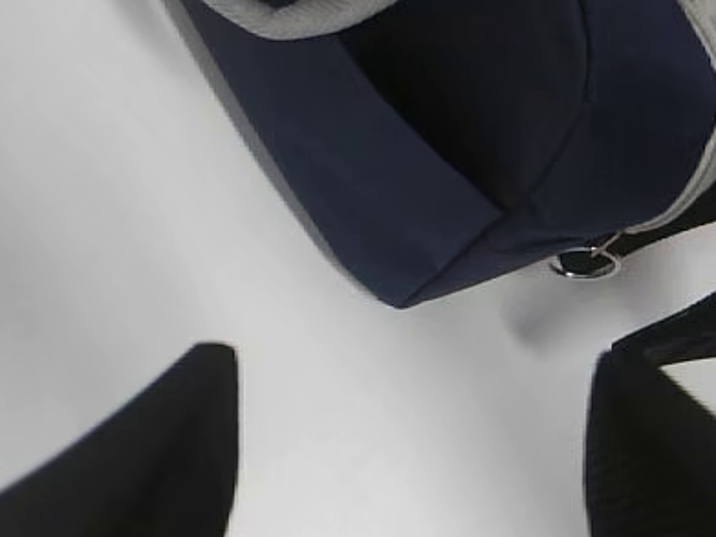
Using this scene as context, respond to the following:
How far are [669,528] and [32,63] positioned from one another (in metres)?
0.34

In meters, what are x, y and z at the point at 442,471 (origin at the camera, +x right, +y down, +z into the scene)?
(0.037, 0.089, 0.401)

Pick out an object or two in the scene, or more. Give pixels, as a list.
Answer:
- bag (519, 50)

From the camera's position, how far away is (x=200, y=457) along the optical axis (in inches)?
4.11

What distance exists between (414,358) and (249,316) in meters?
0.08

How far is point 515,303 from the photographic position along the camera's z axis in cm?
41.1

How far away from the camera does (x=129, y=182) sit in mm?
370

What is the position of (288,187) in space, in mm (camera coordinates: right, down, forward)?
(-30, -35, 386)

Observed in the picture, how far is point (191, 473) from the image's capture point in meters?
0.10

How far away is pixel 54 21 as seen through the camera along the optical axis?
0.38 metres

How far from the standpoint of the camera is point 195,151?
0.38m

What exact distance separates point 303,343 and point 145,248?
0.08 metres

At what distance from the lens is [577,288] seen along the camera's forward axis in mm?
413

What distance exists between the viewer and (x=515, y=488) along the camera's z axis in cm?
40.2

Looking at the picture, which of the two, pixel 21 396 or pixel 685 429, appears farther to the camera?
pixel 21 396

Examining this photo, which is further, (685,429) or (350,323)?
(350,323)

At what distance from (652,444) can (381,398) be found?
30.7cm
